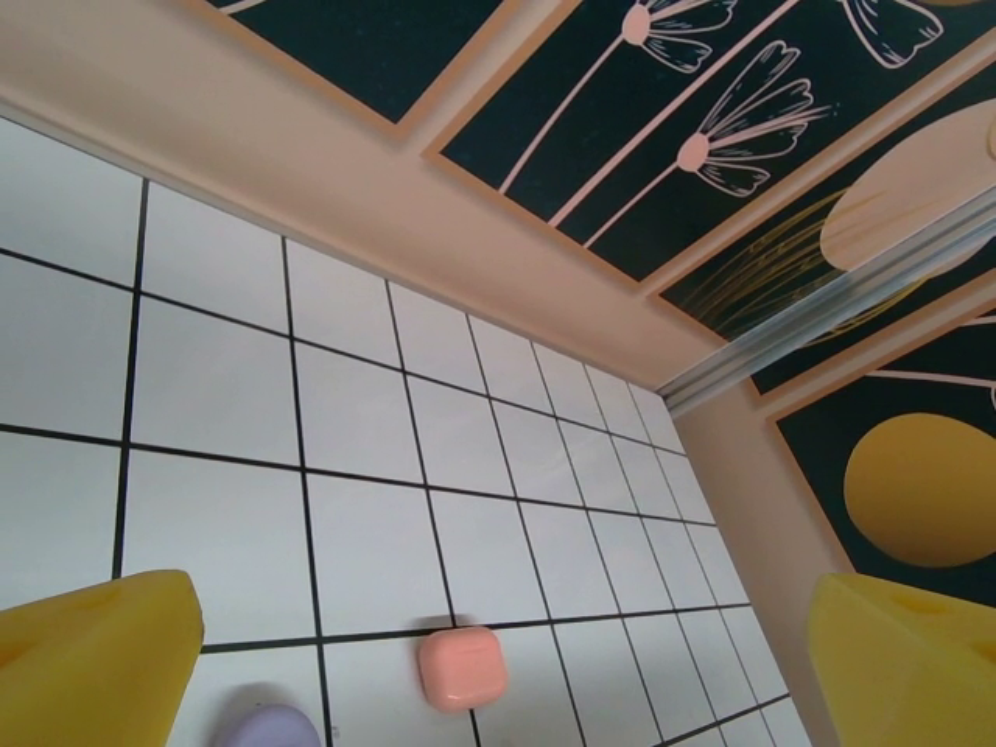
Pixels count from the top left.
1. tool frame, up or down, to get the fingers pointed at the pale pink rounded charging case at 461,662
down
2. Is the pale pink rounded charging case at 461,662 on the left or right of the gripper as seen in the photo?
left
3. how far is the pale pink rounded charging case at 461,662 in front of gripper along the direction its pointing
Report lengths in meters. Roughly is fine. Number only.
0.18
